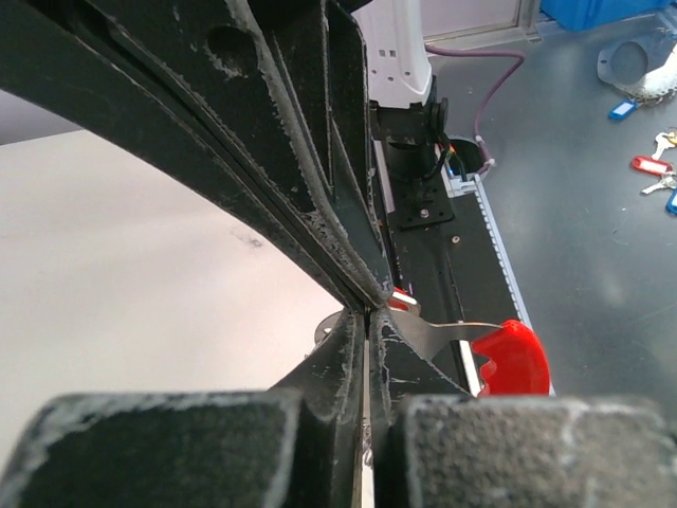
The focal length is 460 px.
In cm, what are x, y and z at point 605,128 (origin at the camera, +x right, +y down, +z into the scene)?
(37.0, -17.4, 60.1)

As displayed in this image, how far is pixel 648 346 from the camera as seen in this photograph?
431 mm

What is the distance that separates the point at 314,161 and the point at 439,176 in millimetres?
524

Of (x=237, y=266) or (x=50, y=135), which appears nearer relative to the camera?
(x=237, y=266)

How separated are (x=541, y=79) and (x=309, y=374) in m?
0.73

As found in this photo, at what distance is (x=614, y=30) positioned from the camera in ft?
2.34

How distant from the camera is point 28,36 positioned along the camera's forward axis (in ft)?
0.23

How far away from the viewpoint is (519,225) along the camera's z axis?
540 mm

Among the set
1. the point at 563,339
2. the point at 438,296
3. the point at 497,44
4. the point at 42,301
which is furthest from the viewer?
the point at 497,44

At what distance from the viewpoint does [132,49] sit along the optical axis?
0.243 ft

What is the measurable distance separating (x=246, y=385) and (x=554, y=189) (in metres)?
0.44

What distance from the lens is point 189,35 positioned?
0.07 meters

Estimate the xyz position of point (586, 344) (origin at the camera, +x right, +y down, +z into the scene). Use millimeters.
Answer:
(254, 93, 445)

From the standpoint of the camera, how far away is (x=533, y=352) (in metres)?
0.16

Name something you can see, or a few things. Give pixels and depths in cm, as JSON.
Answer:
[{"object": "keys", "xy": [437, 334], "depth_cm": 17.1}]

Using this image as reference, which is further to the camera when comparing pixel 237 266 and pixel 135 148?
pixel 237 266

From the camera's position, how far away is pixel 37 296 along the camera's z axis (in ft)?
2.05

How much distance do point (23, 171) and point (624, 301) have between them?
90.2 cm
